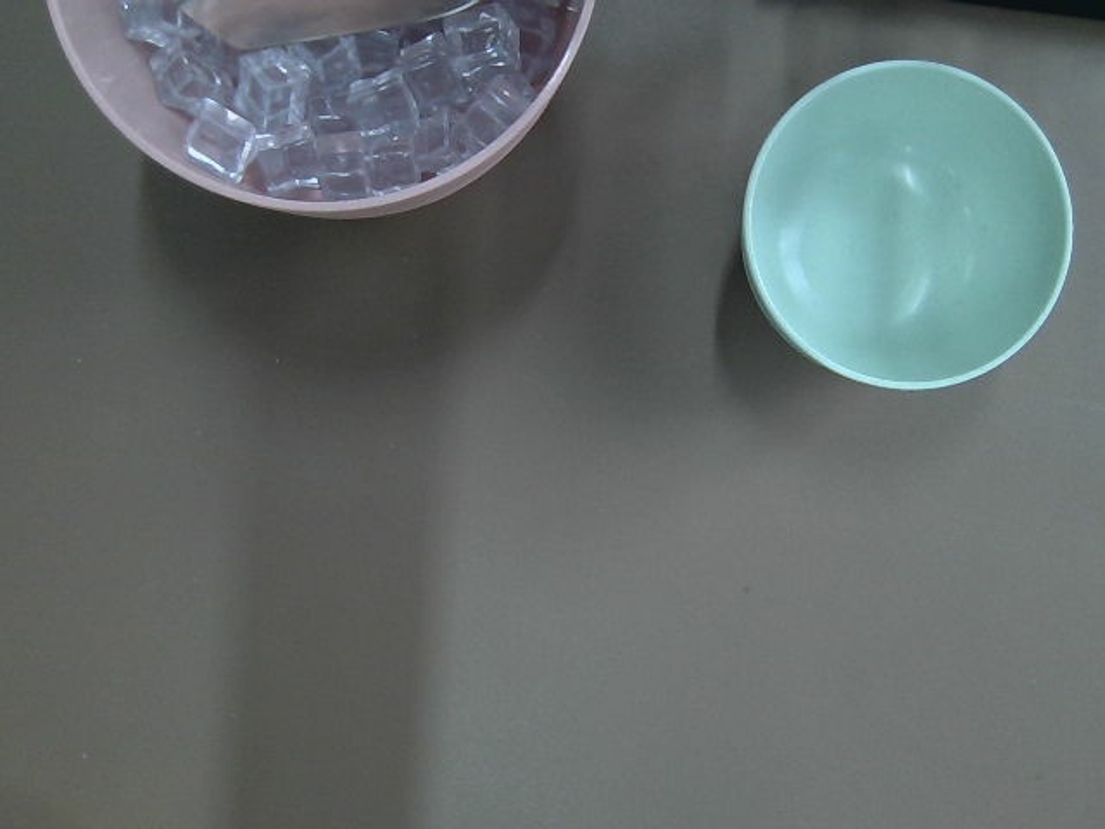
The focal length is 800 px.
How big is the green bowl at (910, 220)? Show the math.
True size: about 13.3 cm
Opposite edges: (907, 61), (907, 387)
Size in the image = 387 - 61 = 326 px
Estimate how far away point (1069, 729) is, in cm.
37.6
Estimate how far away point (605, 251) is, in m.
0.377
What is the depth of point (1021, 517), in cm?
37.9
